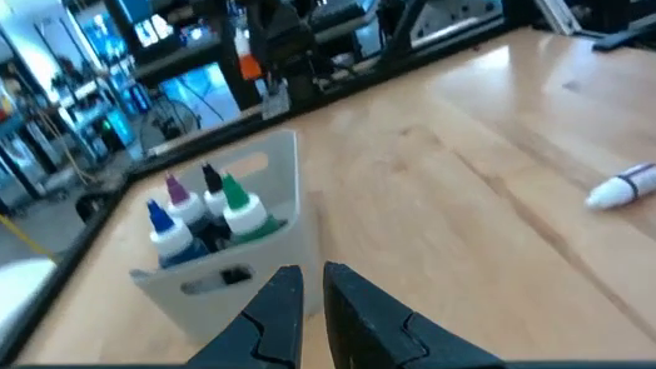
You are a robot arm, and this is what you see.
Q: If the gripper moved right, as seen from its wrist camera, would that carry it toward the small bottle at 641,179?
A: yes
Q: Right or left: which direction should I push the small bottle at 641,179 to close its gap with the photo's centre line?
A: left
